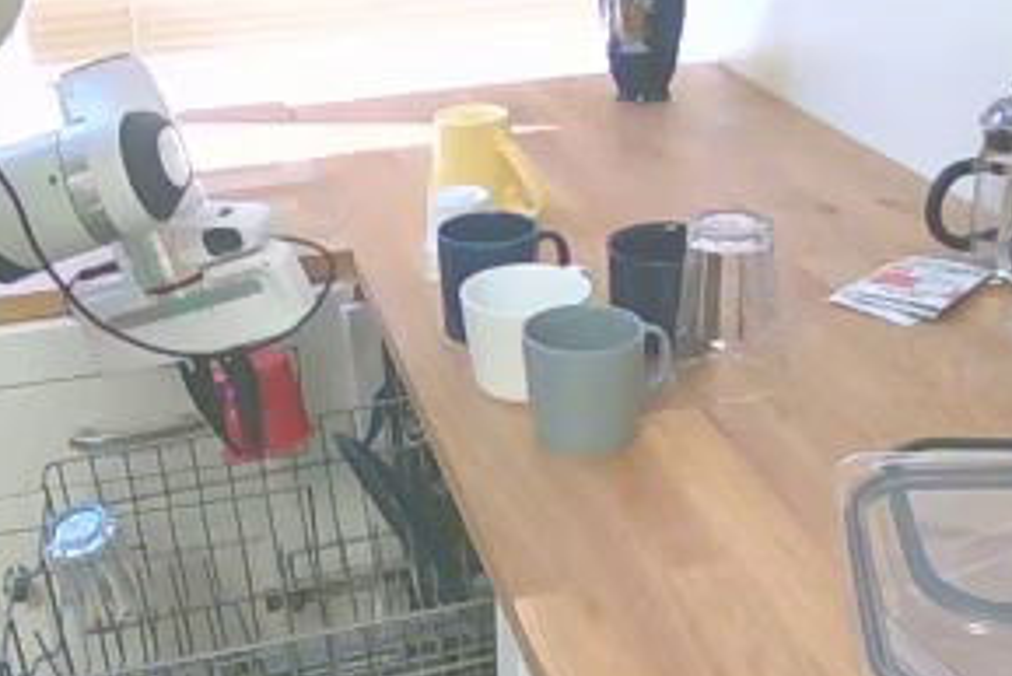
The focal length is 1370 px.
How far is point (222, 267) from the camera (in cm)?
111.2
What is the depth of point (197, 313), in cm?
114.0
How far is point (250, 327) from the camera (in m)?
1.14
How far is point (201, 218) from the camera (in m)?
1.11
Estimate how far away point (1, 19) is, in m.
0.82
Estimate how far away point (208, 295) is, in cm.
113.6
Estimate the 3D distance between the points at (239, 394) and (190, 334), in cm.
7.0
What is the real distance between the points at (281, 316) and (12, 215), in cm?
23.8
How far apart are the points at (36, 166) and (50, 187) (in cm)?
1.9
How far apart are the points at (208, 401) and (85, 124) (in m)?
0.28
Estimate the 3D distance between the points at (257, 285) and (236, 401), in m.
0.11
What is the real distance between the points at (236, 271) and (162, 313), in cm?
7.7
